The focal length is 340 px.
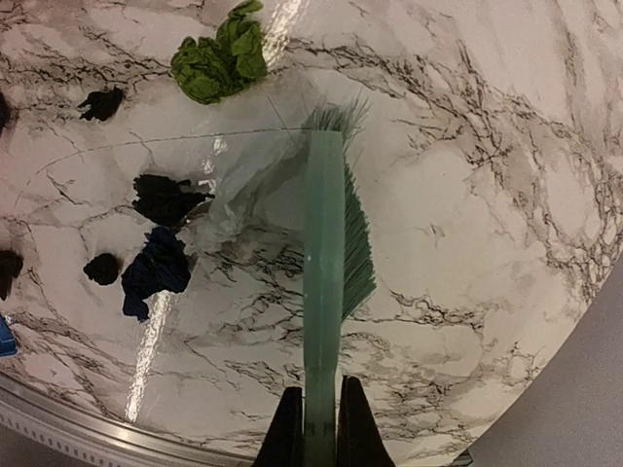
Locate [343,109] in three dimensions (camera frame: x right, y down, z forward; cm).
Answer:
(2.0, -6.2, 16.4)

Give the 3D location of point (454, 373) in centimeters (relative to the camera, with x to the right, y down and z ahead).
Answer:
(13.4, 12.6, 25.9)

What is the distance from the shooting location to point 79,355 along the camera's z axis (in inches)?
7.93

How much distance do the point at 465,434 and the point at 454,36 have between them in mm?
402

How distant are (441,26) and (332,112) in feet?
0.269

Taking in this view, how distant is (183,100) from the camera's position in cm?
15.1

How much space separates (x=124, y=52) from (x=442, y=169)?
7.36 inches

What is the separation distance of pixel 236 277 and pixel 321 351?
120 millimetres

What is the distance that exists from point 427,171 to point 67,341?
27.1 cm

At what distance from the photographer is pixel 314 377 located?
80 mm

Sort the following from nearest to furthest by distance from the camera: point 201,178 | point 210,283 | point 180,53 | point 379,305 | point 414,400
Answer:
point 180,53 < point 201,178 < point 210,283 < point 379,305 < point 414,400

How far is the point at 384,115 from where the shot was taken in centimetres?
16.8

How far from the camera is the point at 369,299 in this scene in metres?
0.211

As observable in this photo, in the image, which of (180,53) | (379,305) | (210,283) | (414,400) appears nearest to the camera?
(180,53)

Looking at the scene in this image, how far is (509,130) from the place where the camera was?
180 millimetres

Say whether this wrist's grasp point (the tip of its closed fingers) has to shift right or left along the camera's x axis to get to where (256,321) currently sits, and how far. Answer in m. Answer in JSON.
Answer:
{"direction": "left", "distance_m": 0.031}

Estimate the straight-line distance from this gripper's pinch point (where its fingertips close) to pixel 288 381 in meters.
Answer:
0.151

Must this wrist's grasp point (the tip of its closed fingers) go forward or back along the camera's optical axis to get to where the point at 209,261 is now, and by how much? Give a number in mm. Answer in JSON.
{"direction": "forward", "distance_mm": 93}

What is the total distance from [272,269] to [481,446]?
41.1 centimetres

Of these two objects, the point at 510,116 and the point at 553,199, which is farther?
the point at 553,199

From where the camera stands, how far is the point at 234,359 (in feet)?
0.710

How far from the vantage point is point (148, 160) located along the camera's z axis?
6.29 inches

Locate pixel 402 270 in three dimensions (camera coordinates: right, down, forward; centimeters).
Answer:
(6.3, 2.5, 20.7)

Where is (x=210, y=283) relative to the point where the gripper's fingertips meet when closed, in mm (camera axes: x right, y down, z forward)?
(-56, -21, 98)

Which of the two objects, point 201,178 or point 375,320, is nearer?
point 201,178

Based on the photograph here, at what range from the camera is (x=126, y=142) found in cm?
15.4

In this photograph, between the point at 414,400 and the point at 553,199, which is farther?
the point at 414,400
